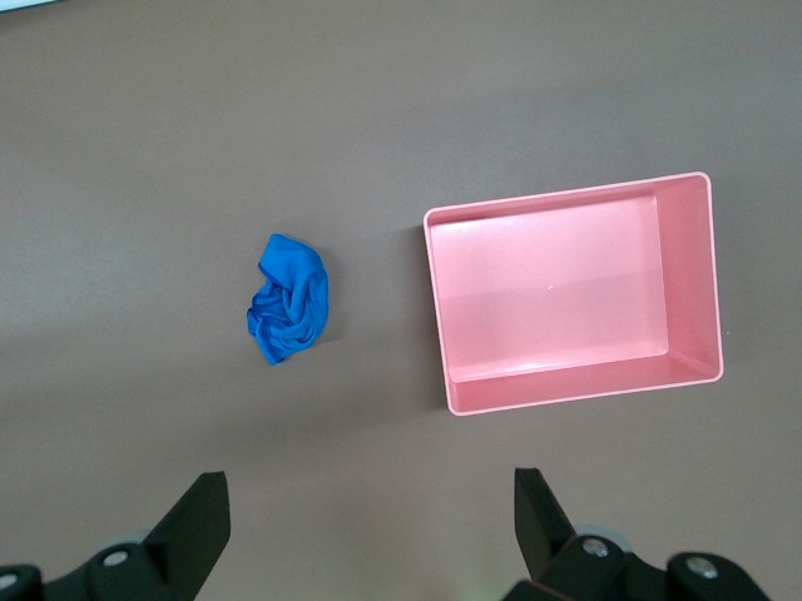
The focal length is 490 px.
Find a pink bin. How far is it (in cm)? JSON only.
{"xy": [574, 293], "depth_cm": 64.1}
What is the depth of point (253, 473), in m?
0.684
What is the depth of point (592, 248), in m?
0.634
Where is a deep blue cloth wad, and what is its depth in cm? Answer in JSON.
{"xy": [288, 313], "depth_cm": 61.6}
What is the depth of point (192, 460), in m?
0.684
